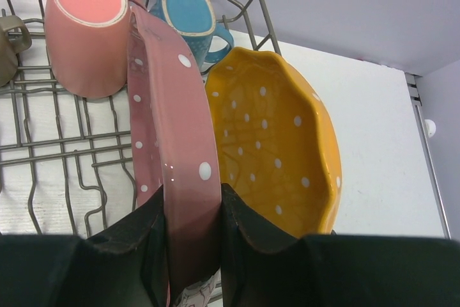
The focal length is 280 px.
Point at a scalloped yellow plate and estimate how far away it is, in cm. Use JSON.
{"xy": [278, 153], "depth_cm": 22.0}
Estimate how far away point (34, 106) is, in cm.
28.9
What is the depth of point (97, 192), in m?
0.292
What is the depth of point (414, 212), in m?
0.458
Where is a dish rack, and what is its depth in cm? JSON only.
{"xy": [32, 167], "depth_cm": 27.3}
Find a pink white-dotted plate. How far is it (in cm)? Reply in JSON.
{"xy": [175, 155], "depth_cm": 10.3}
